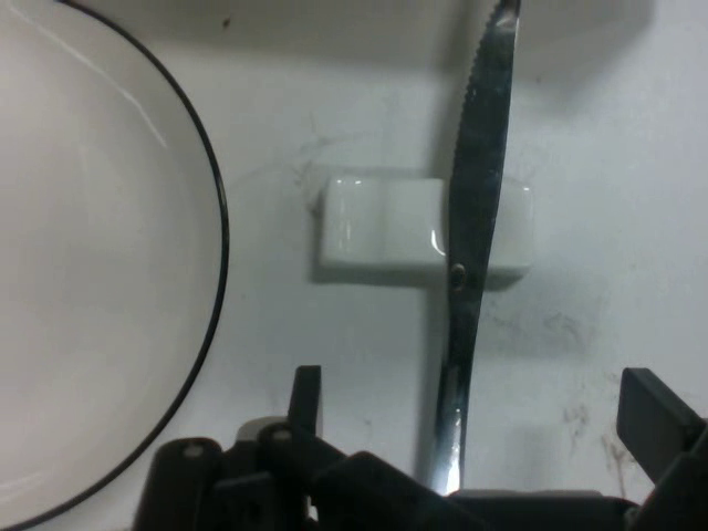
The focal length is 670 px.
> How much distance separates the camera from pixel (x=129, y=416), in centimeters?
22.7cm or so.
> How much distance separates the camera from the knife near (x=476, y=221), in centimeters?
23.2cm or so.
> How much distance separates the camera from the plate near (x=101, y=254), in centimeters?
24.1cm or so.
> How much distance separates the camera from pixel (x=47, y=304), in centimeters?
23.8cm or so.
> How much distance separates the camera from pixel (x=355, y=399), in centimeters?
24.2cm or so.
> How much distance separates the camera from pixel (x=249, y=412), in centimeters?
24.0cm or so.
